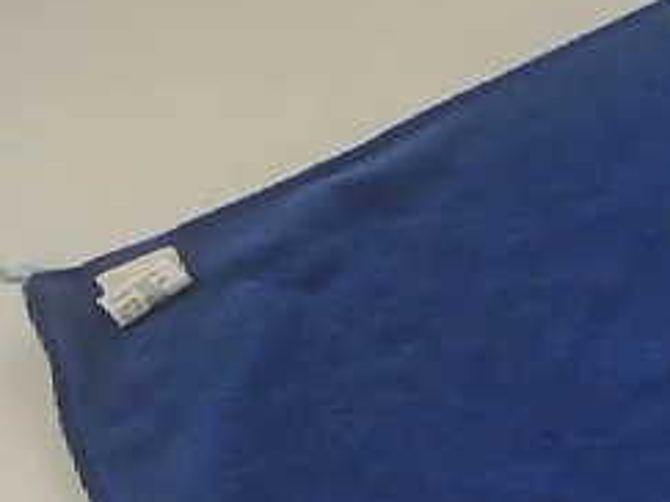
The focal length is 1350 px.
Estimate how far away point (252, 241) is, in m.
0.430
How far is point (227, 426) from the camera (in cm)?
38.7
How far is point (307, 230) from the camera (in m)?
0.430
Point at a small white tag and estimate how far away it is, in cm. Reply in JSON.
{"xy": [155, 277], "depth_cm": 42.6}
